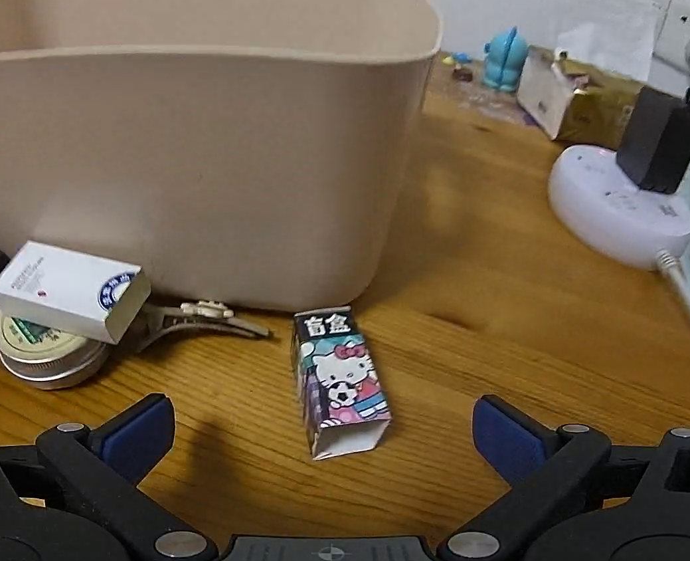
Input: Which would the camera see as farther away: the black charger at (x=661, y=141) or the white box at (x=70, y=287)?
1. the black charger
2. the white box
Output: 1
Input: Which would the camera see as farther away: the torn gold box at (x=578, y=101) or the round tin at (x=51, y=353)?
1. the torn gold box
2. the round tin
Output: 1
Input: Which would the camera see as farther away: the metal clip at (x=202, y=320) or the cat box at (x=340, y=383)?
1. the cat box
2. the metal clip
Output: 2
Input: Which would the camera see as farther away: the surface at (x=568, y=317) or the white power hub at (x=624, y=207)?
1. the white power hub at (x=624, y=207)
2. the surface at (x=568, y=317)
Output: 1
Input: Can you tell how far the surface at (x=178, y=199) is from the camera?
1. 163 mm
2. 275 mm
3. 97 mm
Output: 1
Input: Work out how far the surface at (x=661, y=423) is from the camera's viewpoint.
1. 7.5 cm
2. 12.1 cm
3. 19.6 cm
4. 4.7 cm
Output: 3
